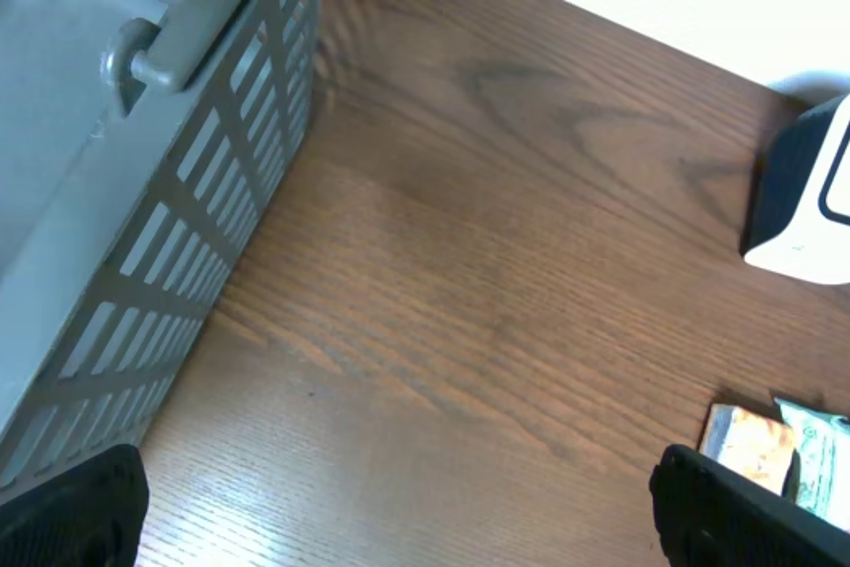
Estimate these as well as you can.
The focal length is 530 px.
> The grey slotted basket @ (84,406): how far in front of the fingers, along the direction the hand points? Use inches. Round it.
approximately 3 inches
> Left or right: where is the grey slotted basket @ (84,406) relative to the jaws?
left
